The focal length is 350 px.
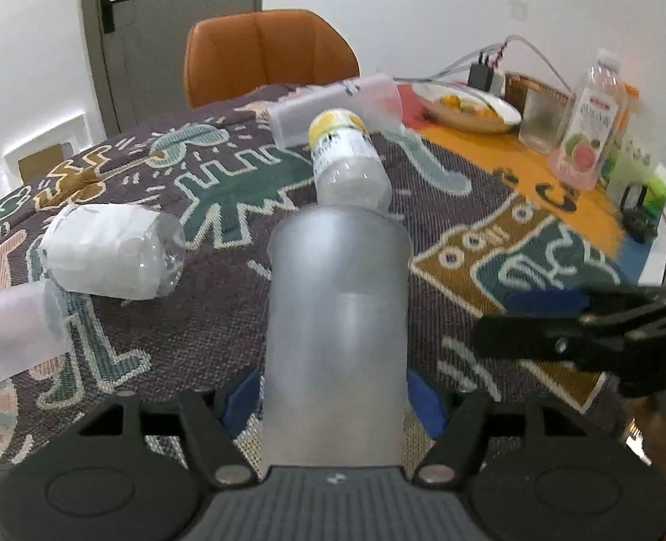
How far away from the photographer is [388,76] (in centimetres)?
37.2

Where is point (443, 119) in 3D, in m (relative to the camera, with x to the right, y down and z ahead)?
(0.183, -0.255, 0.521)

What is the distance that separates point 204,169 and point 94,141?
1.47 metres

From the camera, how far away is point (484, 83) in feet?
1.95

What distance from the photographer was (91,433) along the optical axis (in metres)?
0.07

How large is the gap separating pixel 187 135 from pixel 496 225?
15.59 inches

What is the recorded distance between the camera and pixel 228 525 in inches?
1.68

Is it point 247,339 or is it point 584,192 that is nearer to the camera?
point 247,339

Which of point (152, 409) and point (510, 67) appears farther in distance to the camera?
point (510, 67)

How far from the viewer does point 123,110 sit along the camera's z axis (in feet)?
4.33

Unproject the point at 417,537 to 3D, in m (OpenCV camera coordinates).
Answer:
(0.013, 0.041, 0.041)

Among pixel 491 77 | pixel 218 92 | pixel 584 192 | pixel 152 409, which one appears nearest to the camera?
pixel 152 409

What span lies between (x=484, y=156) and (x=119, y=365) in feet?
1.65

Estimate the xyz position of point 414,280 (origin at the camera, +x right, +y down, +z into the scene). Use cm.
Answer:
(6.2, 0.7, 25.9)

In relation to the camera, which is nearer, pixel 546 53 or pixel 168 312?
pixel 168 312

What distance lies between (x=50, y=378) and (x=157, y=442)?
10.8 cm

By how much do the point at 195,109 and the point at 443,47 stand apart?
29.81 inches

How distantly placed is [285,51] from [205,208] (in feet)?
2.29

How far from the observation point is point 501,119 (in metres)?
0.51

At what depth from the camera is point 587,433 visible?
60 millimetres

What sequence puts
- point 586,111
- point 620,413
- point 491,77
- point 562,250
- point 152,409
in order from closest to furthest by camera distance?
point 152,409
point 620,413
point 562,250
point 586,111
point 491,77

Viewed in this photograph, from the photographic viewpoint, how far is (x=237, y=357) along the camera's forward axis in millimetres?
208

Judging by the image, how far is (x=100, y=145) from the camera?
1.425 ft
